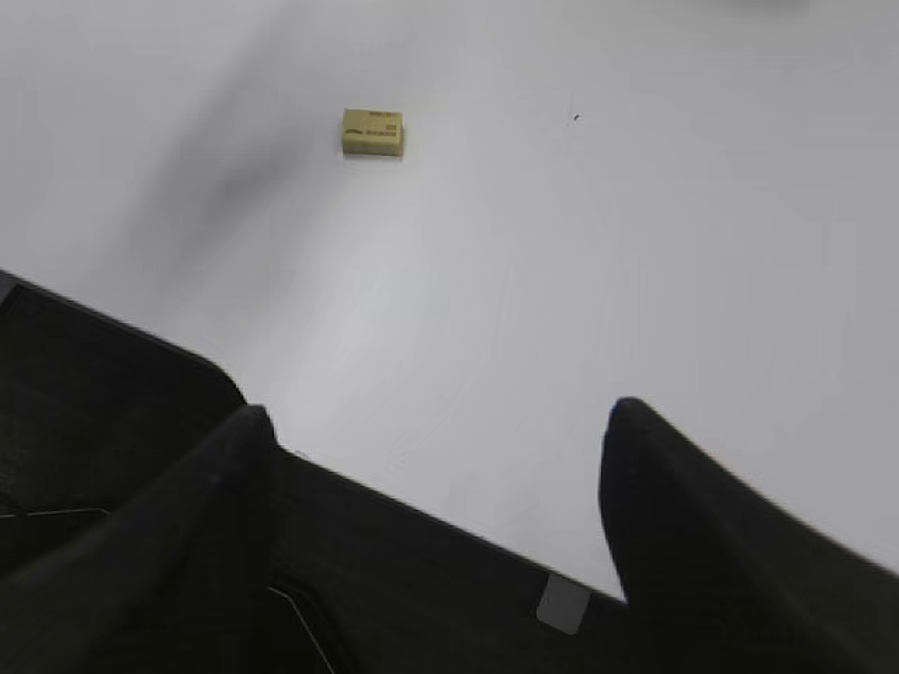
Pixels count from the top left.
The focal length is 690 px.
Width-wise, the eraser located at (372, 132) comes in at 1.2 inches.
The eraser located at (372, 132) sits 14.4 inches from the camera.
